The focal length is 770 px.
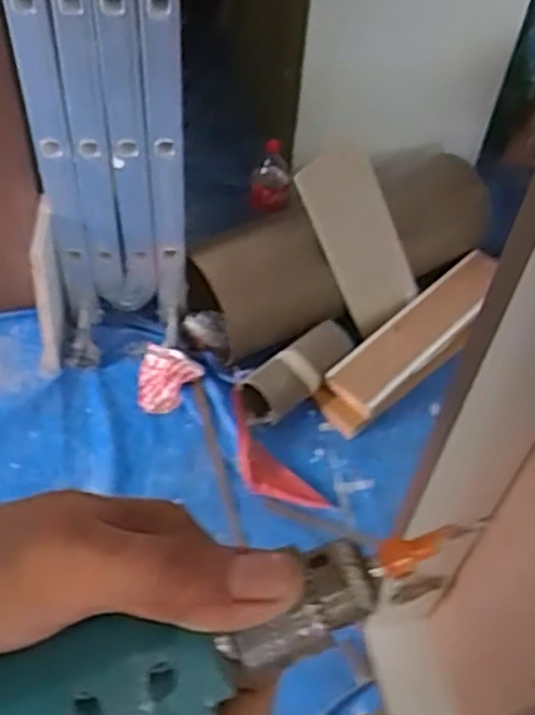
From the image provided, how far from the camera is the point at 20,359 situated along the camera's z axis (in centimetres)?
180.6

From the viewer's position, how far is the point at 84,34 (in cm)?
124.9

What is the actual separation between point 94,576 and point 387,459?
143.8 cm

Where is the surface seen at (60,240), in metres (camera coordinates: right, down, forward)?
(-0.437, -0.249, 1.614)

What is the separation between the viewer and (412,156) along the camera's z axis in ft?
6.70

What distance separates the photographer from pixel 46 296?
1.69 meters

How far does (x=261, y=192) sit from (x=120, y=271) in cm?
49.8

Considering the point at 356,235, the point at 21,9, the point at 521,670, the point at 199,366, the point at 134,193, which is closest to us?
the point at 521,670

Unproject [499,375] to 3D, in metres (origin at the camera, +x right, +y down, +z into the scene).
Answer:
(0.160, 0.012, 0.527)

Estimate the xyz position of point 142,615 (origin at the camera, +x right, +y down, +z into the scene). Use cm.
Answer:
(-3.6, 7.3, 22.3)

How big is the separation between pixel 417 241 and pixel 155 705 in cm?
202.8

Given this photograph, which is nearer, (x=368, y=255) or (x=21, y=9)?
(x=21, y=9)

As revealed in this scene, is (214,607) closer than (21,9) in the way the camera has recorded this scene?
Yes

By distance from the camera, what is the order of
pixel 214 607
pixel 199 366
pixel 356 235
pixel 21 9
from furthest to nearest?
pixel 356 235 → pixel 199 366 → pixel 21 9 → pixel 214 607

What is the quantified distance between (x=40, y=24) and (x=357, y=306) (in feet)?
3.33

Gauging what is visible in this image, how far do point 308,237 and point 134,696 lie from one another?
163.0 cm

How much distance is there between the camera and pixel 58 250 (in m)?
1.64

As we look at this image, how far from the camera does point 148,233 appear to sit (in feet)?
5.28

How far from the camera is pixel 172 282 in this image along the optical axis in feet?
5.71

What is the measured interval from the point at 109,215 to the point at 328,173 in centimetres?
59.1

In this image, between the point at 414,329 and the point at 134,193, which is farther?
the point at 414,329

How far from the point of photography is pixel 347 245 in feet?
6.29

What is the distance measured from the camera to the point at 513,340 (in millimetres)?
505
